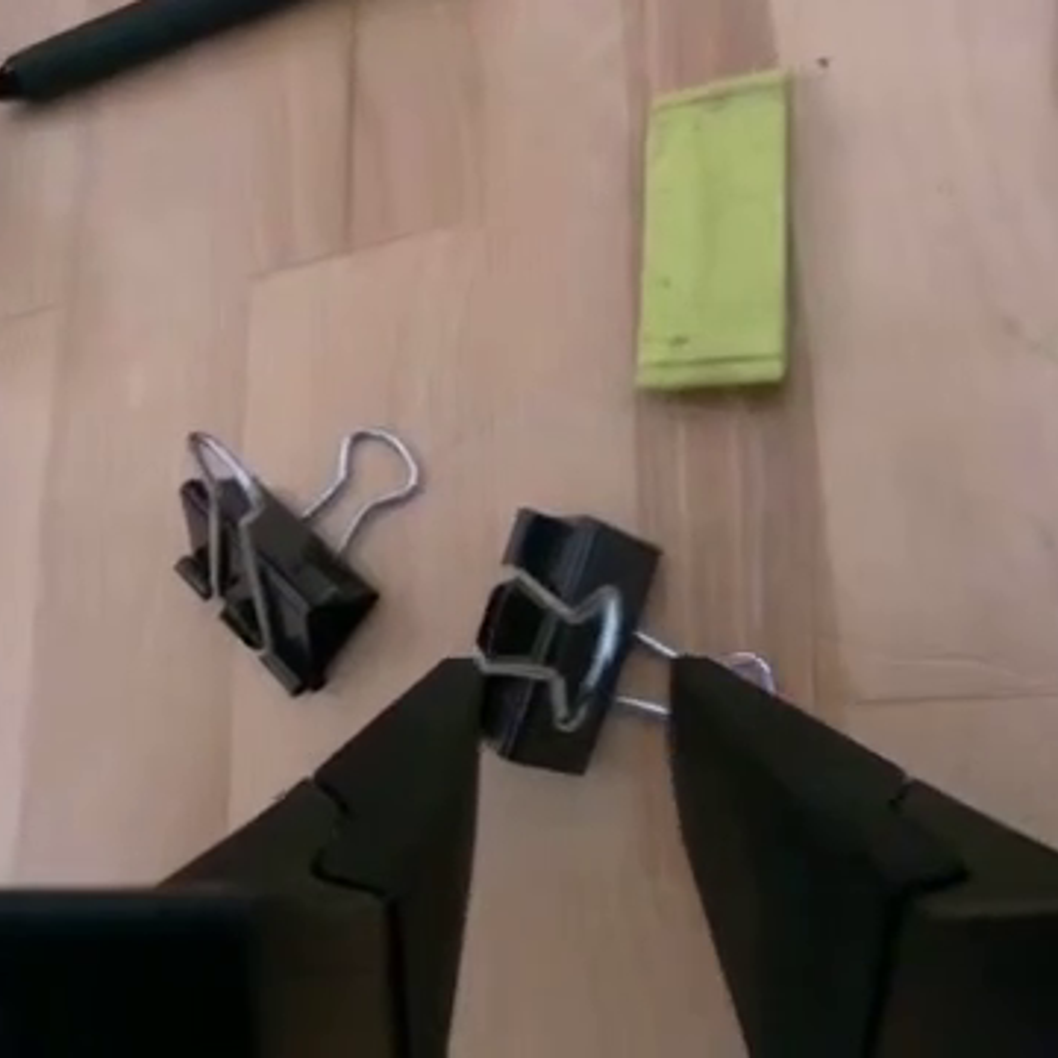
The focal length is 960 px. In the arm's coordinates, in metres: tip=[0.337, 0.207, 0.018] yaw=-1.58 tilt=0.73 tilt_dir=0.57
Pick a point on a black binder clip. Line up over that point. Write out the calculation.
Black binder clip: pixel (559, 636)
Spot straight below the gripper: (624, 706)
Error right in the image ≈ -0.007 m
Error up in the image ≈ 0.009 m
Image right, in the arm's axes = (cos(yaw), sin(yaw)) = (cos(-1.58), sin(-1.58)) = (-0.009, -1.000)
Image up, in the arm's axes = (-sin(yaw), cos(yaw)) = (1.000, -0.009)
Move = error right × image right + error up × image up = -0.007 × (-0.009, -1.000) + 0.009 × (1.000, -0.009) = (0.009, 0.007) m
New position = tip + move = (0.337, 0.207) + (0.009, 0.007) = (0.346, 0.214) m
Distance to move = √(0.009² + 0.007²) = 0.011 m
Lined up already (within 0.02 m)? 0.011 < 0.02, so yes
